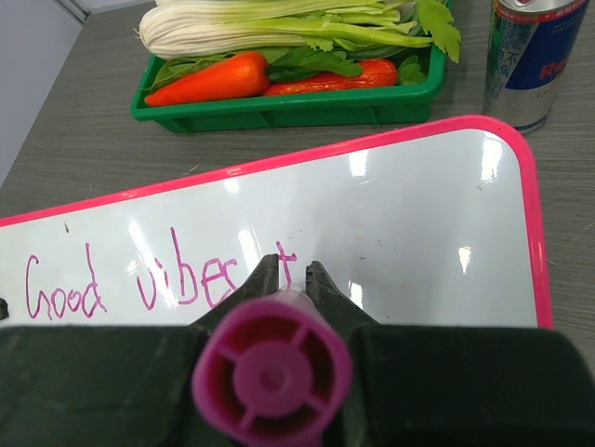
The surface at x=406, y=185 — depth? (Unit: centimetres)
16
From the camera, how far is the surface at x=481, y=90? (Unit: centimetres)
35
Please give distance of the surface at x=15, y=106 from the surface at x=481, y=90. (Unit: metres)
0.80
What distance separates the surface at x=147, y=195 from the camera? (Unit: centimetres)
21
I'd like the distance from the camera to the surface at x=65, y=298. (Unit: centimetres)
26
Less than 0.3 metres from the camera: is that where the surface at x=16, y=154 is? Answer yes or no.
no
